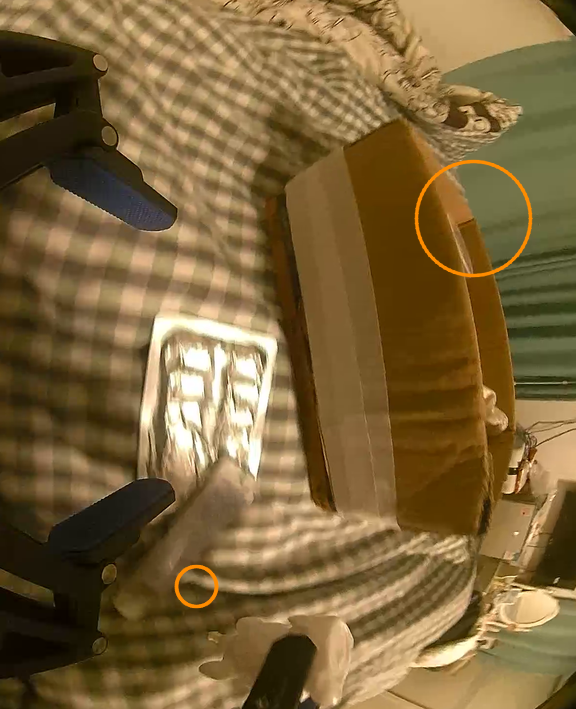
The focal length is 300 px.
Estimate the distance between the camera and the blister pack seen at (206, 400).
143 mm
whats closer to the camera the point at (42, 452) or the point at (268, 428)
The point at (42, 452)
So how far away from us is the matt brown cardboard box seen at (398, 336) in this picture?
129 mm
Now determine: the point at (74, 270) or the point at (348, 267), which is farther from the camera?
The point at (348, 267)
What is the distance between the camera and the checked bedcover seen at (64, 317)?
105 mm
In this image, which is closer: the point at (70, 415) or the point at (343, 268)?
The point at (70, 415)
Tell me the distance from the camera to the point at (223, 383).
149 mm
